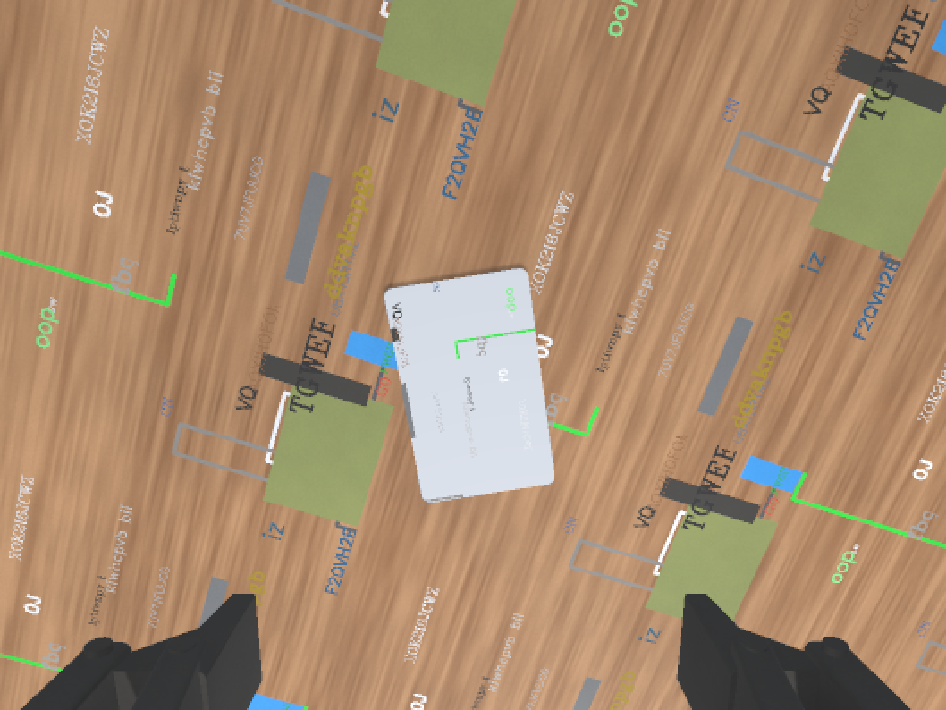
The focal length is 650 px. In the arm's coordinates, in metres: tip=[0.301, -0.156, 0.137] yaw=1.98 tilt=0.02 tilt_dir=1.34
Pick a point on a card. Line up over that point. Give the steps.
Card: pixel (471, 383)
Spot straight below the gripper: (467, 465)
Offset right in the image ≈ 0.000 m
Offset up in the image ≈ 0.034 m
Image right, in the arm's axes = (cos(yaw), sin(yaw)) = (cos(1.98), sin(1.98)) = (-0.398, 0.917)
Image up, in the arm's axes = (-sin(yaw), cos(yaw)) = (-0.917, -0.398)
Move = offset right · image right + offset up · image up = 0.000 · (-0.398, 0.917) + 0.034 · (-0.917, -0.398) = (-0.031, -0.014) m
New position = tip + move = (0.301, -0.156) + (-0.031, -0.014) = (0.270, -0.170) m
Distance to move = √((-0.031)² + (-0.014)²) = 0.034 m
Lined up to begin with (within 0.02 m)? 0.034 ≥ 0.02, so no
